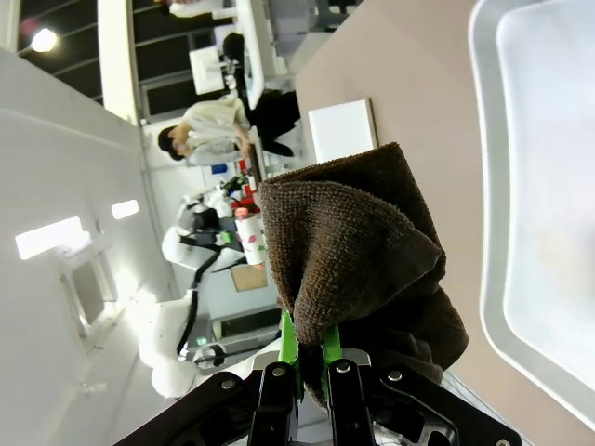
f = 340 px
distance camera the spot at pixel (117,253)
3.72 m
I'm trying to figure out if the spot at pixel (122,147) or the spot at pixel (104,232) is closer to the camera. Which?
the spot at pixel (104,232)
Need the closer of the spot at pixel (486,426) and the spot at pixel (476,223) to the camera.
the spot at pixel (486,426)
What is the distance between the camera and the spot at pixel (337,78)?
0.66 m
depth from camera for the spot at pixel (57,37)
4.61 m
